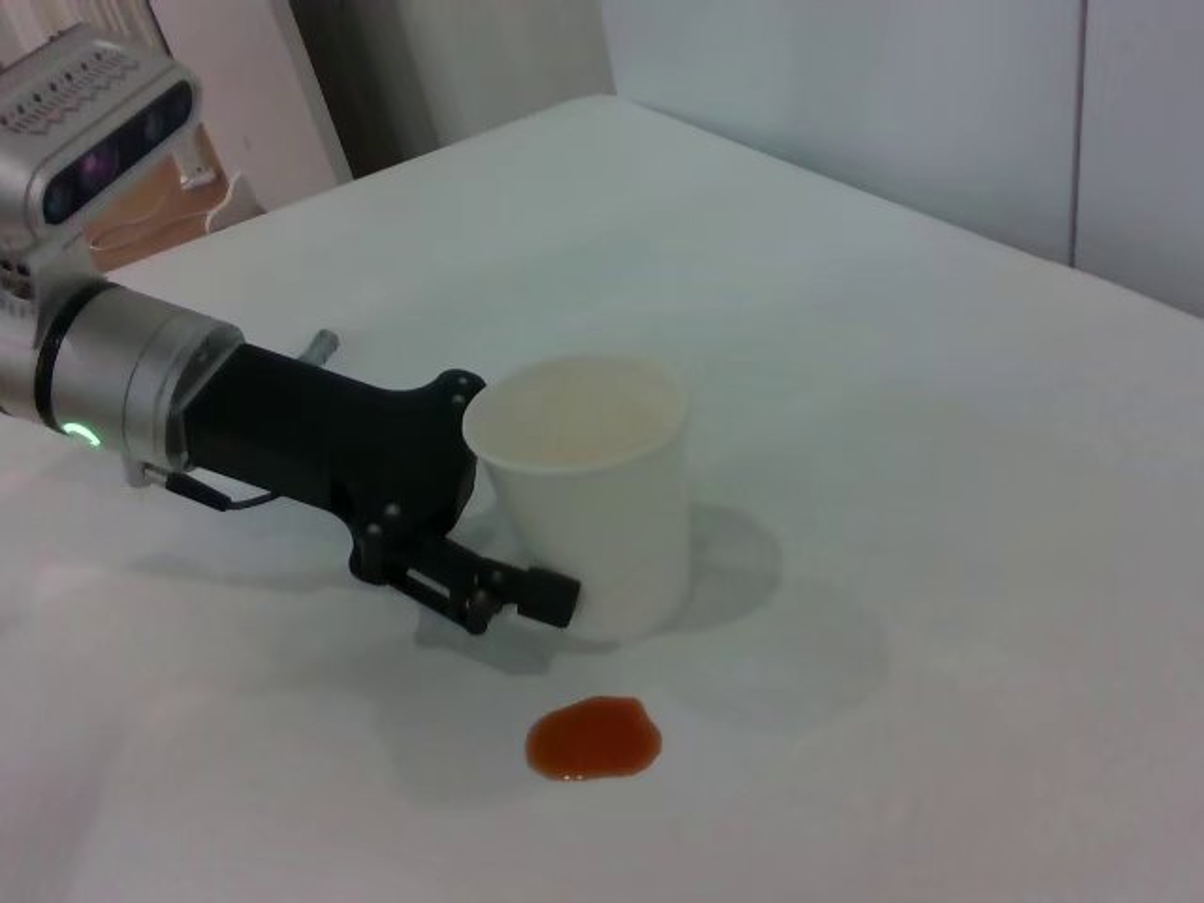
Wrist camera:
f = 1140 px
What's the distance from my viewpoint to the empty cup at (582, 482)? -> Approx. 348 mm.
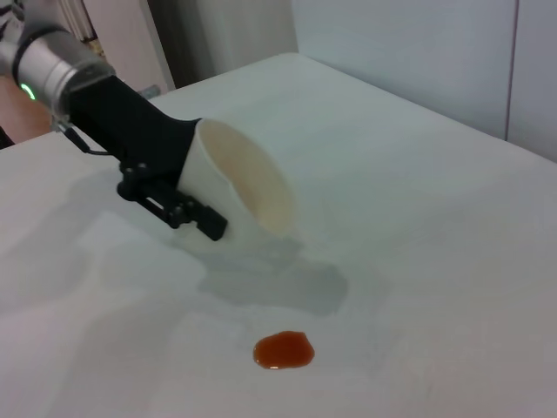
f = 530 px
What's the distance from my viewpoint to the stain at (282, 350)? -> Approx. 374 mm.
